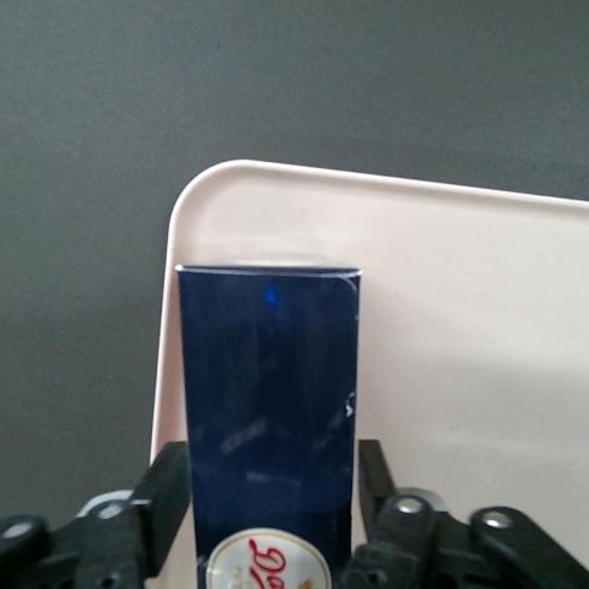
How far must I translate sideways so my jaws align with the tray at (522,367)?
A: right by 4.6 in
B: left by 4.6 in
A
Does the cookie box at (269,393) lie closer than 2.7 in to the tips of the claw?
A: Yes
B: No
A
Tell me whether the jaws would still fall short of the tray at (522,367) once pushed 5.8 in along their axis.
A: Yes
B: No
B
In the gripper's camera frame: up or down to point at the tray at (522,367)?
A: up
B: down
A
